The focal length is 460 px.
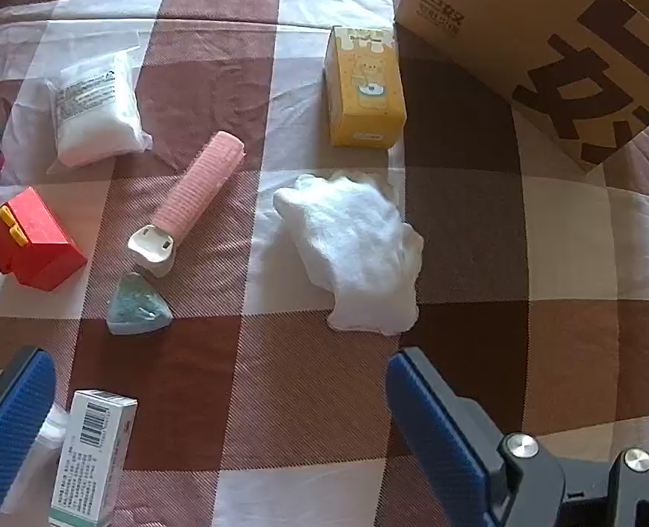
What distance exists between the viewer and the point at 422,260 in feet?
1.065

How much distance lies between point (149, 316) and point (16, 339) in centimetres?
10.6

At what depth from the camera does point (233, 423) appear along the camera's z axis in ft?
0.913

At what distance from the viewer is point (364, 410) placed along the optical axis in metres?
0.294

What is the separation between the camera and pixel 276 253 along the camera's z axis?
30.9 cm

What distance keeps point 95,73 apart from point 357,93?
7.64 inches

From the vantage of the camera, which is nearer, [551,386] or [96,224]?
[96,224]

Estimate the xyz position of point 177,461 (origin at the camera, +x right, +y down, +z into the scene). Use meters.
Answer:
(-0.088, 0.130, 0.266)

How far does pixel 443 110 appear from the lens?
0.359 metres

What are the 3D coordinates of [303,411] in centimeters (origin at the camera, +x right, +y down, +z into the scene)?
(-1.0, 9.6, 28.7)

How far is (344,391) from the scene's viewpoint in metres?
0.295

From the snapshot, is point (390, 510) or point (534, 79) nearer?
point (390, 510)

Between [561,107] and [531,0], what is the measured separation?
98 mm

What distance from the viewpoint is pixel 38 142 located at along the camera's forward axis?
0.298 metres

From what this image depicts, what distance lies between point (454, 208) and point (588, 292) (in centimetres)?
14.4

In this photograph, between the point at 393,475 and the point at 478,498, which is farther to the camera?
the point at 393,475

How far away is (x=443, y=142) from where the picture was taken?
1.154ft
